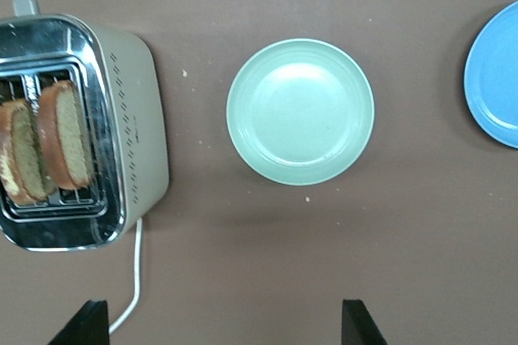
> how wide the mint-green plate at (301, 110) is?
From the image, the width of the mint-green plate at (301, 110) is estimated at 7.8 in.
